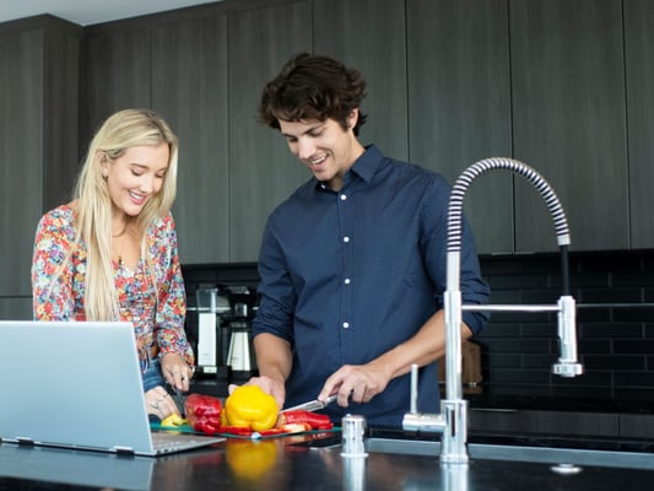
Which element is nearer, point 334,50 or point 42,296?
point 42,296

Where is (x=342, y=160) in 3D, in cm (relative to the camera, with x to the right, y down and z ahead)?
(4, -22, 240)

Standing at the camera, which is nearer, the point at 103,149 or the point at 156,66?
the point at 103,149

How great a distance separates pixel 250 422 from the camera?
1938 millimetres

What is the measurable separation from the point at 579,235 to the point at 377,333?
67.5 inches

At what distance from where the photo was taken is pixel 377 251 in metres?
2.37

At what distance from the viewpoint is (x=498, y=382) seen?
4.25 m

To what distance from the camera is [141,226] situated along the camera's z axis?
2.50 metres

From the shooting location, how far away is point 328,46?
4.37 m

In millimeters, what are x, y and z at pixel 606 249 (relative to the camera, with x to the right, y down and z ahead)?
(1107, 17, 3750)

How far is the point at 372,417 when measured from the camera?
7.63 ft

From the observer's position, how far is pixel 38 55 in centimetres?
492

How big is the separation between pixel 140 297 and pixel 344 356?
0.54 meters

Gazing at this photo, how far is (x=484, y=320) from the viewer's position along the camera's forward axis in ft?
7.56

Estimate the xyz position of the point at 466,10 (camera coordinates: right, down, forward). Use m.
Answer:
(0.60, -1.01, 4.08)

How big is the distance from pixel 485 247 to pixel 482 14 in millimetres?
996

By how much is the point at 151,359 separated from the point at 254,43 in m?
2.44

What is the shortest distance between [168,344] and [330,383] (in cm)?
63

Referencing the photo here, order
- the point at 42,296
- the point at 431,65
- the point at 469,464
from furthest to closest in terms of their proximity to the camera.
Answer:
1. the point at 431,65
2. the point at 42,296
3. the point at 469,464

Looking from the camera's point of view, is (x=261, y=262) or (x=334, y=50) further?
(x=334, y=50)

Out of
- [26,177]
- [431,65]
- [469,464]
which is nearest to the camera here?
[469,464]

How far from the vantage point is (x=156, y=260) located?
2.47 metres

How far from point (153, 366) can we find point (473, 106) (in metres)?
2.10
